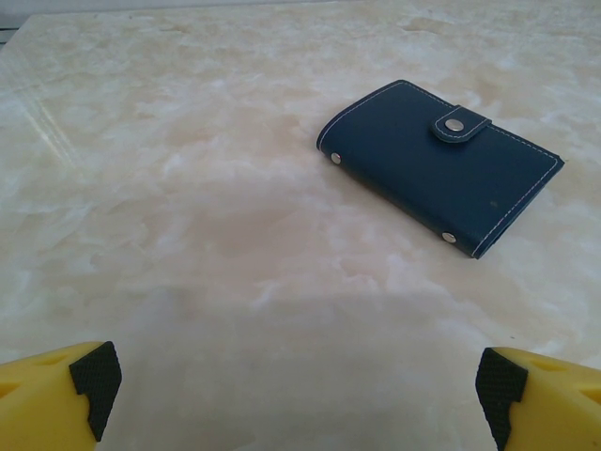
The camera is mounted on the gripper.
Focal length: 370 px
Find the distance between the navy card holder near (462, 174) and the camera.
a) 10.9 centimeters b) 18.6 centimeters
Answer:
b
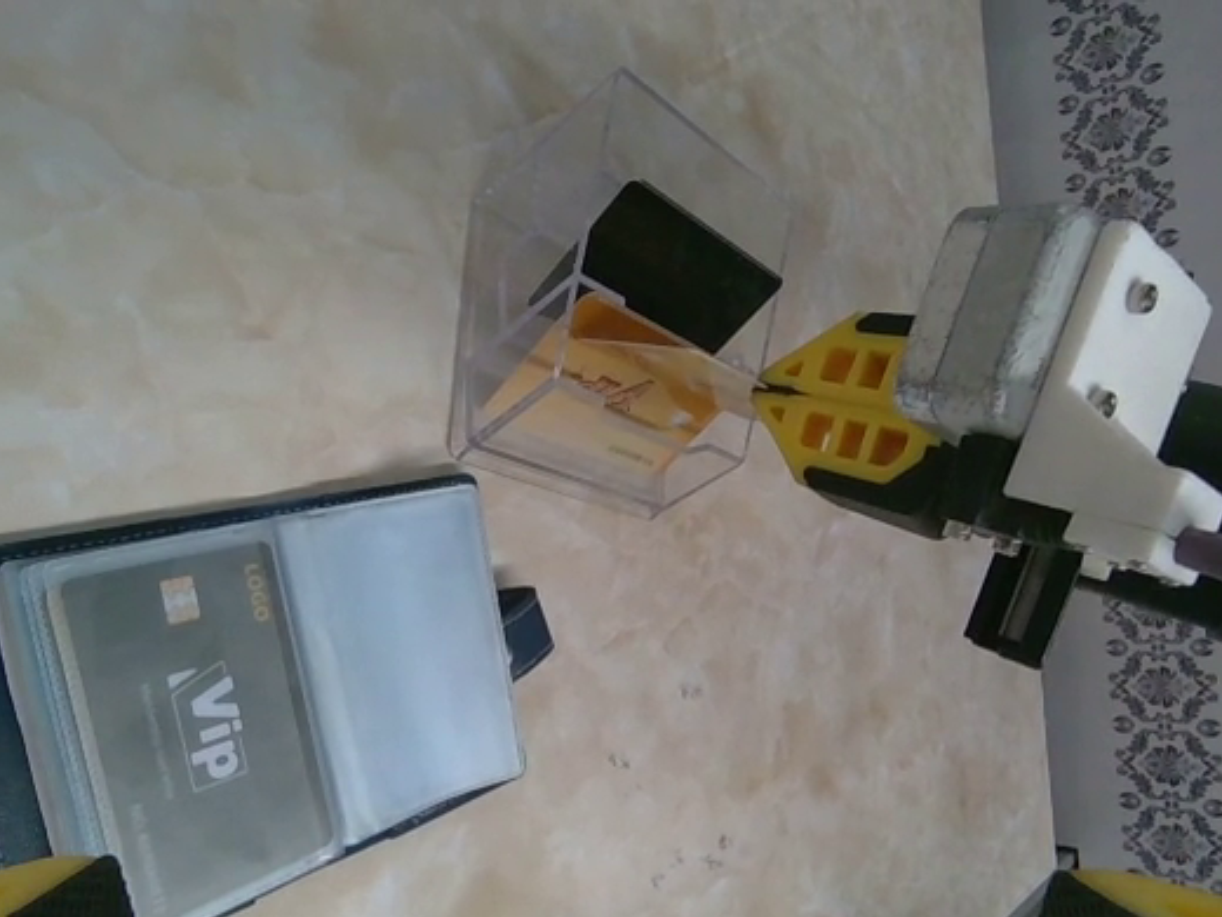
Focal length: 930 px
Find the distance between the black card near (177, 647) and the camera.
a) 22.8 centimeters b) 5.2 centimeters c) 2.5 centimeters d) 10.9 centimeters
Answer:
a
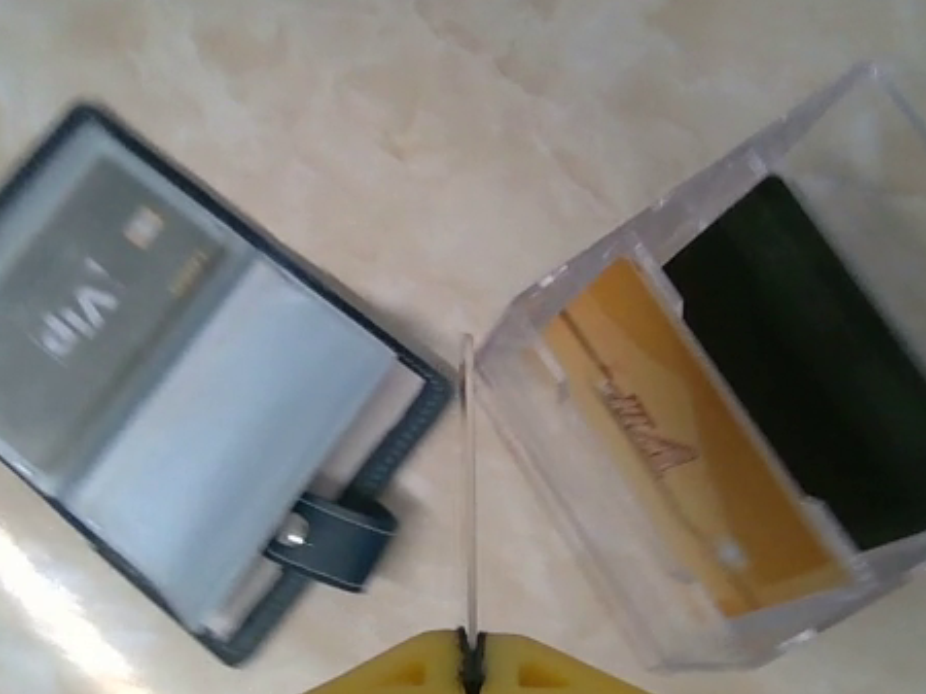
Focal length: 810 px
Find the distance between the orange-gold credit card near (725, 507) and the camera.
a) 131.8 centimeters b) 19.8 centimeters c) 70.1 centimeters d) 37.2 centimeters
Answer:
b
